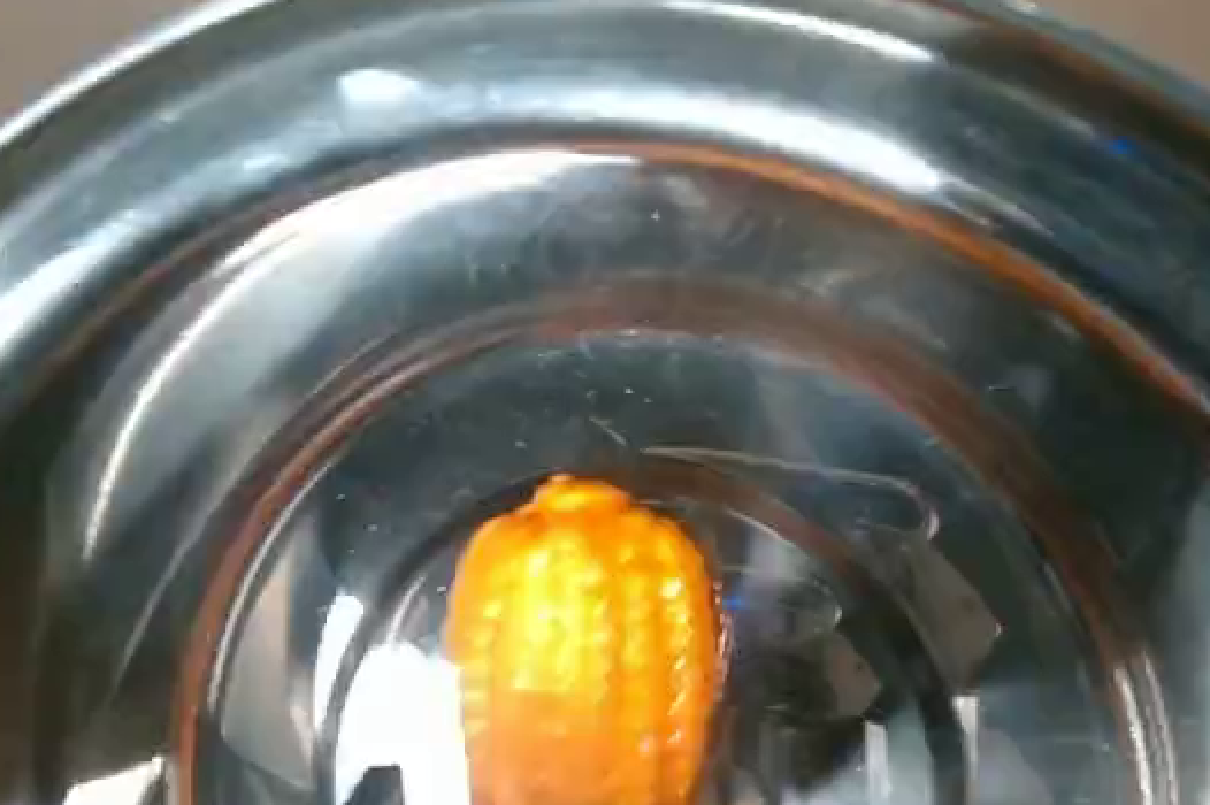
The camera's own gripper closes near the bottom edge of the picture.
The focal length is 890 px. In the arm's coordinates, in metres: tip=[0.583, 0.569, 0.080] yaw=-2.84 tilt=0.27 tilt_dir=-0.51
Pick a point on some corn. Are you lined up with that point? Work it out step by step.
Corn: pixel (578, 718)
Spot straight below the gripper: (612, 751)
Gap right in the image ≈ -0.006 m
Gap up in the image ≈ 0.007 m
Image right, in the arm's axes = (cos(yaw), sin(yaw)) = (cos(-2.84), sin(-2.84)) = (-0.955, -0.297)
Image up, in the arm's axes = (-sin(yaw), cos(yaw)) = (0.297, -0.955)
Move = gap right × image right + gap up × image up = -0.006 × (-0.955, -0.297) + 0.007 × (0.297, -0.955) = (0.008, -0.005) m
Goal = tip + move = (0.583, 0.569) + (0.008, -0.005) = (0.591, 0.564) m
Length of the move = √(0.008² + (-0.005)²) = 0.009 m
Lined up (within 0.02 m)? 0.009 < 0.02, so yes
